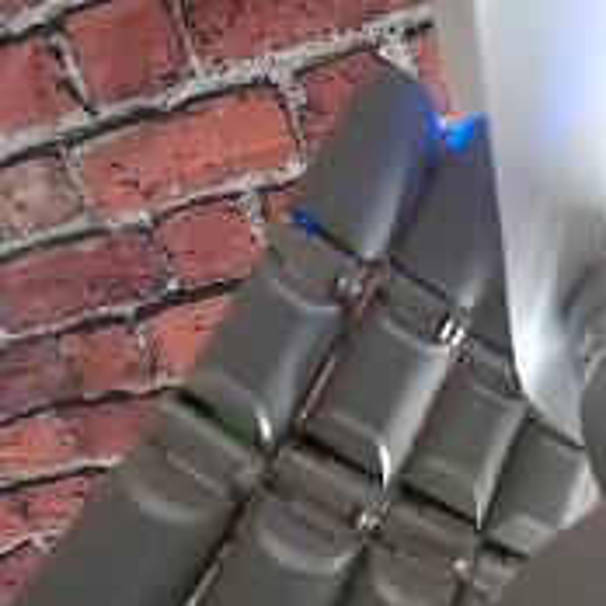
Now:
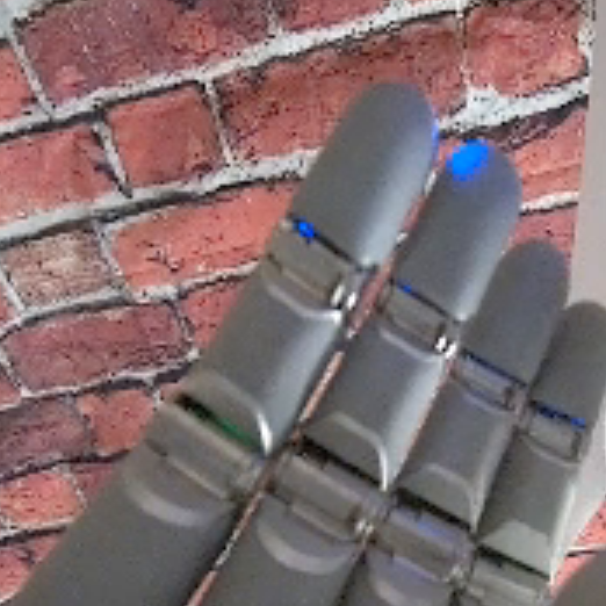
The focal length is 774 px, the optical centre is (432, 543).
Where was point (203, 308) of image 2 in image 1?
[180, 234]
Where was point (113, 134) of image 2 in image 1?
[72, 45]
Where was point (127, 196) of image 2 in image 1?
[92, 115]
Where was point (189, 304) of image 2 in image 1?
[165, 230]
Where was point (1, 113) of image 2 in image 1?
out of view
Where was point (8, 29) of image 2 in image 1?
out of view
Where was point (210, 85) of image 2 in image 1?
out of view
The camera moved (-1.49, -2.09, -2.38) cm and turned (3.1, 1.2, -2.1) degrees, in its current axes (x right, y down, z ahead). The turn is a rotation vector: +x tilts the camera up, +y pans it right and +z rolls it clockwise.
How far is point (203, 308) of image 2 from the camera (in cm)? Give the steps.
In image 1: (180, 234)
Lens distortion: small, but non-square pixels can throw off triangulation
Depth: about 68.4 cm
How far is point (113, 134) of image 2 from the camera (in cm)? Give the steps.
In image 1: (72, 45)
Lens distortion: small, but non-square pixels can throw off triangulation
Depth: about 61.1 cm
